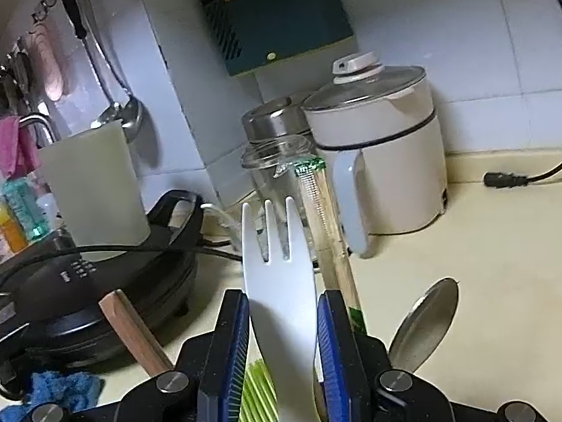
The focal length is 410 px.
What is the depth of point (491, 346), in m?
0.292
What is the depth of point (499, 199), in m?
0.493
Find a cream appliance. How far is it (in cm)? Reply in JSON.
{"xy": [376, 130], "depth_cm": 45.1}
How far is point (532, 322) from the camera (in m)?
0.294
